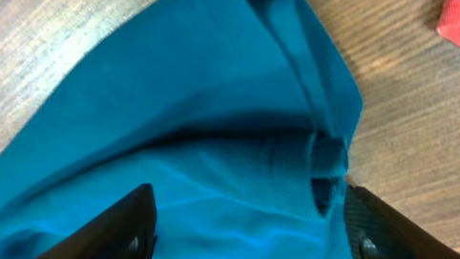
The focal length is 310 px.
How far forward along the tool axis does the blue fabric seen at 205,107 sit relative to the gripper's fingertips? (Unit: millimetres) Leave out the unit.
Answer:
85
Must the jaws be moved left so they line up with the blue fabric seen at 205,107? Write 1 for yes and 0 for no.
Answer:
1
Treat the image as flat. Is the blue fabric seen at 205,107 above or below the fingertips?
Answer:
above
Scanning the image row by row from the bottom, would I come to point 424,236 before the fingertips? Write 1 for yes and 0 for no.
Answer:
1
